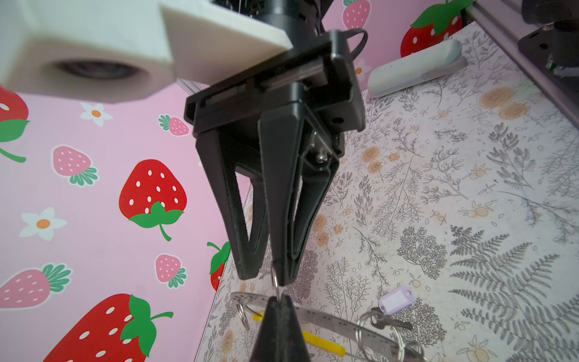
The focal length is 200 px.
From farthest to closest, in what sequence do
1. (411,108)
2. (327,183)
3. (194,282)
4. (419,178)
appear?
(194,282), (411,108), (419,178), (327,183)

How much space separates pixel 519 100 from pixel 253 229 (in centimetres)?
43.8

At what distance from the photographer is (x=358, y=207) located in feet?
1.32

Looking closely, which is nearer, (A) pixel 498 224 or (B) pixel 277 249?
(B) pixel 277 249

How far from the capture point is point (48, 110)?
47.0 cm

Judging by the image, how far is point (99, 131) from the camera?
528 mm

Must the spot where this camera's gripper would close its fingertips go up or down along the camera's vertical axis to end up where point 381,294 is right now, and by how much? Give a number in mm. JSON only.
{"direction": "down", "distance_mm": 94}

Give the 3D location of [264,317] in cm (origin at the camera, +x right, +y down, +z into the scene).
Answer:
(-0.6, 4.7, 7.9)

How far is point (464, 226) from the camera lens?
271 millimetres

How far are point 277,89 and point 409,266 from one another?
0.31 meters

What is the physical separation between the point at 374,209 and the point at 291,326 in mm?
345

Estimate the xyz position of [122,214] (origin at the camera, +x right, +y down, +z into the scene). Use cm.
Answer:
(-40.4, 5.6, 51.5)

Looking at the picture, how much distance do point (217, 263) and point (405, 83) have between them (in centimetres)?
69.0

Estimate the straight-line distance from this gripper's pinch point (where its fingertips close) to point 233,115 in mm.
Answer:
90

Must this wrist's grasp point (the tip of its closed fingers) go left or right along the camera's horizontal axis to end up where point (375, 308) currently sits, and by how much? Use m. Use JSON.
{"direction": "right", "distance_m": 0.137}

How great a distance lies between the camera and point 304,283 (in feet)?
1.31

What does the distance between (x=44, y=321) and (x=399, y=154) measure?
749 mm

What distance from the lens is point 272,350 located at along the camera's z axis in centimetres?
6.6

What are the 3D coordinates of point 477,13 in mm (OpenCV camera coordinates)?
(428, -359, 440)

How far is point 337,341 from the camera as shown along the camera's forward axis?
0.30 metres

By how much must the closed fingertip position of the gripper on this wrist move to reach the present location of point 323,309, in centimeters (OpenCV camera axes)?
(7.4, 14.0, 25.3)

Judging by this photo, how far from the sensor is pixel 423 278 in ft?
0.90

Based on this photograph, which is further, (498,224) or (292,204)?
(498,224)

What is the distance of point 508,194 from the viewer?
0.842 feet

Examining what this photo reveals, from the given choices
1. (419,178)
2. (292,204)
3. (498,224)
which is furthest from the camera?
(419,178)

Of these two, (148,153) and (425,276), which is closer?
(425,276)

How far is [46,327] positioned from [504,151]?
824 millimetres
